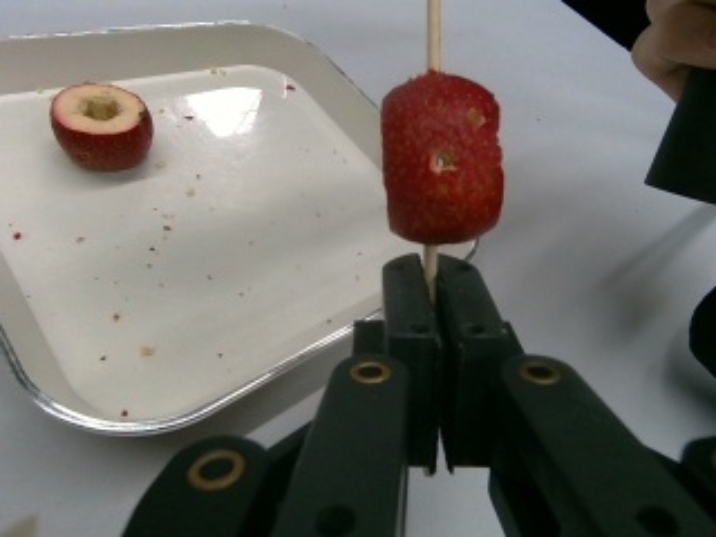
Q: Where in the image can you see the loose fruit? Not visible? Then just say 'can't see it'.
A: x=101, y=126
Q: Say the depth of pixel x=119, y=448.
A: 12.0 cm
